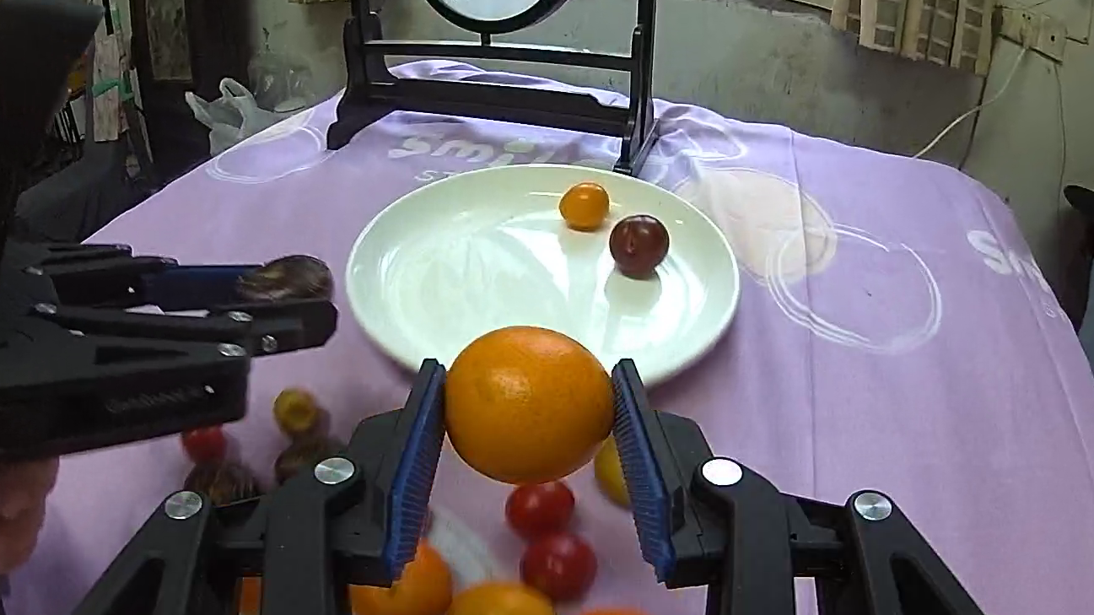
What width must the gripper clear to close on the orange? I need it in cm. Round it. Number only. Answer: 4
